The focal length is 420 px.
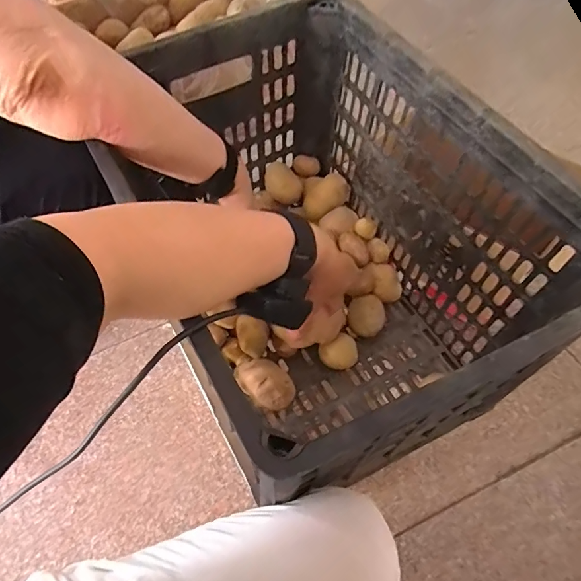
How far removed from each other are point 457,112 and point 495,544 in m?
0.675

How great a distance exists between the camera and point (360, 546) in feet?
1.070

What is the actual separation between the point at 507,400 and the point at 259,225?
0.756 m

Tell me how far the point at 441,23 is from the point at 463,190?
153.9 cm

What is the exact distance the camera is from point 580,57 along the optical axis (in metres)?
1.665

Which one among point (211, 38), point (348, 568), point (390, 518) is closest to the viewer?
point (348, 568)

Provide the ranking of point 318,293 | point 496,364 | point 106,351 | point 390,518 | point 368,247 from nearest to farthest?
1. point 496,364
2. point 318,293
3. point 368,247
4. point 390,518
5. point 106,351

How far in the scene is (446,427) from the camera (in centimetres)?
53.9

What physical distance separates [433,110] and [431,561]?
0.670 meters

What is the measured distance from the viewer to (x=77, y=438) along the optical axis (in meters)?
0.805

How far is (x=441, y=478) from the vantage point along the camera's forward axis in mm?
760

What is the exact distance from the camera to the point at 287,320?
1.188 feet

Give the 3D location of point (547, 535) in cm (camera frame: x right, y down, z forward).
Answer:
(43.6, 42.1, 70.5)

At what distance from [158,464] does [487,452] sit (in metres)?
0.629

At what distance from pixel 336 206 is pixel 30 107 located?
411 millimetres

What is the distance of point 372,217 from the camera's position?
2.125 ft

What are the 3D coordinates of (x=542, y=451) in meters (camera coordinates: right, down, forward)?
(0.467, 0.306, 0.798)

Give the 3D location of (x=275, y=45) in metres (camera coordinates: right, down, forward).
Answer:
(-0.024, -0.296, 0.587)

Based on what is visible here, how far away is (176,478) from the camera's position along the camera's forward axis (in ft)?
2.454

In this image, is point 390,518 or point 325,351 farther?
point 390,518

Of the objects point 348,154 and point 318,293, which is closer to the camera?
point 318,293

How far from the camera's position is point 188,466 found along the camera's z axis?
0.761m

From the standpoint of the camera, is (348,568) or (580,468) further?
(580,468)
